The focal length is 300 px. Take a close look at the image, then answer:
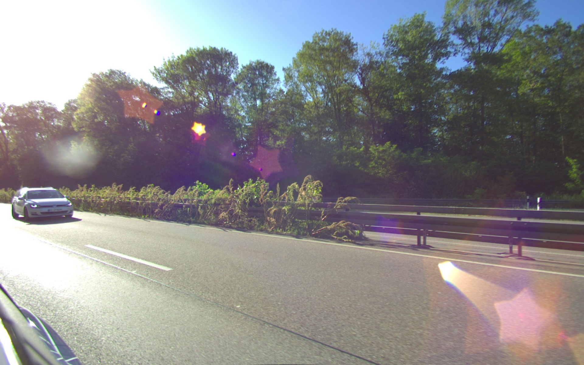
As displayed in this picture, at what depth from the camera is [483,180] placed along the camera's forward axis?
32.2 meters

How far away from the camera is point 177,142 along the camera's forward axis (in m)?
53.8

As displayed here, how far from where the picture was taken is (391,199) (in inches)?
1285

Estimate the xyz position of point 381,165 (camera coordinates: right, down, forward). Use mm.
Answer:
(10726, -1814, 34669)

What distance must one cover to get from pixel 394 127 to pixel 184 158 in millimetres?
32109

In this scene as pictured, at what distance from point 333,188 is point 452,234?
28.3 metres

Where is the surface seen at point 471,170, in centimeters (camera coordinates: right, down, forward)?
(2047, -119, 3370)

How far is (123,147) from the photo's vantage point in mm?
62161

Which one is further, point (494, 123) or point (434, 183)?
point (494, 123)

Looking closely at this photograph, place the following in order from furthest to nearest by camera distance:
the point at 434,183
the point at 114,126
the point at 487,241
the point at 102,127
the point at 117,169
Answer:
the point at 102,127
the point at 114,126
the point at 117,169
the point at 434,183
the point at 487,241

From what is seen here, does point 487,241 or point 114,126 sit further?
point 114,126

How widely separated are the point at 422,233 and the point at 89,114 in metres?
86.8

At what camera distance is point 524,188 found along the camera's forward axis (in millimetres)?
34264

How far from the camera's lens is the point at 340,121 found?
4958 cm

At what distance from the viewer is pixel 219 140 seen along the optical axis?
51876mm

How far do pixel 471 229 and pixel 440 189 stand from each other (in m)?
29.4

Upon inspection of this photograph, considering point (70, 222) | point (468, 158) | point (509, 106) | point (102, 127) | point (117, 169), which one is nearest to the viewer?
point (70, 222)

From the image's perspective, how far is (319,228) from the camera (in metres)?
9.43

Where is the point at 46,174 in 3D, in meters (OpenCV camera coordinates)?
(-52.90, -1.45, 66.74)

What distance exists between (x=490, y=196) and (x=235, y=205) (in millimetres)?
29651

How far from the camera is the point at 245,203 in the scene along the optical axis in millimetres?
11093

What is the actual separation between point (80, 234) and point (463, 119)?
41262 millimetres

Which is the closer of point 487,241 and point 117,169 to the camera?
point 487,241
